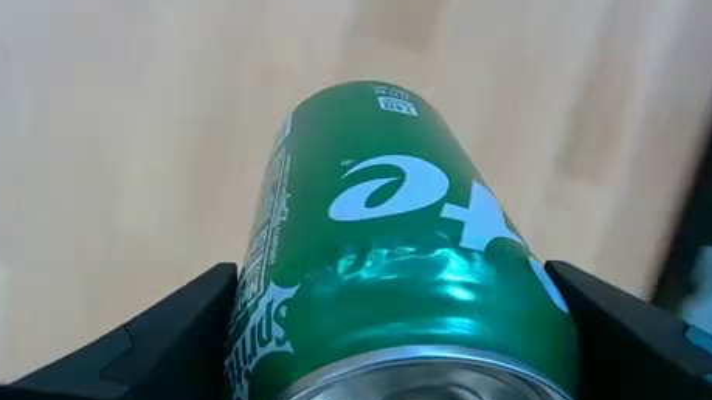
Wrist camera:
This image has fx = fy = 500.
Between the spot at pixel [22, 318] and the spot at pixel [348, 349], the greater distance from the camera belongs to the spot at pixel [22, 318].
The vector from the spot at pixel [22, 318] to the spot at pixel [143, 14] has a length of 172 mm.
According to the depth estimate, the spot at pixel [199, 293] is 86 mm from the camera.
